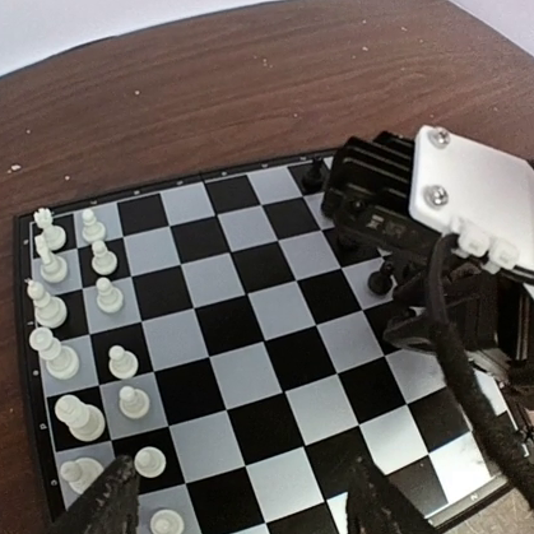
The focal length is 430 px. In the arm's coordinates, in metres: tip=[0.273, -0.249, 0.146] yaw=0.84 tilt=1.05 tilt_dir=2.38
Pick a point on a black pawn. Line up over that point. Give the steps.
Black pawn: pixel (309, 184)
Where the gripper would land: (231, 502)
Error right in the picture ~ 0.050 m
Error up in the picture ~ 0.210 m
Picture right, in the arm's axes = (cos(yaw), sin(yaw)) = (cos(0.84), sin(0.84)) = (0.667, 0.745)
Picture up, in the arm's axes = (-sin(yaw), cos(yaw)) = (-0.745, 0.667)
Move = error right * picture right + error up * picture up = 0.050 * (0.667, 0.745) + 0.210 * (-0.745, 0.667) = (-0.123, 0.177) m
New position = tip + move = (0.273, -0.249) + (-0.123, 0.177) = (0.150, -0.072) m
Length of the move = sqrt((-0.123)**2 + 0.177**2) = 0.216 m
Lined up before the move (within 0.02 m)? 0.216 >= 0.02, so no
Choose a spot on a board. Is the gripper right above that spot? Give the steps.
Board: pixel (251, 321)
Where the gripper would land: (231, 502)
Error right in the picture ~ 0.009 m
Error up in the picture ~ 0.101 m
Picture right, in the arm's axes = (cos(yaw), sin(yaw)) = (cos(0.84), sin(0.84)) = (0.667, 0.745)
Picture up, in the arm's axes = (-sin(yaw), cos(yaw)) = (-0.745, 0.667)
Move = error right * picture right + error up * picture up = 0.009 * (0.667, 0.745) + 0.101 * (-0.745, 0.667) = (-0.069, 0.074) m
New position = tip + move = (0.273, -0.249) + (-0.069, 0.074) = (0.204, -0.175) m
Length of the move = sqrt((-0.069)**2 + 0.074**2) = 0.101 m
Lined up (within 0.02 m)? 0.101 >= 0.02, so no
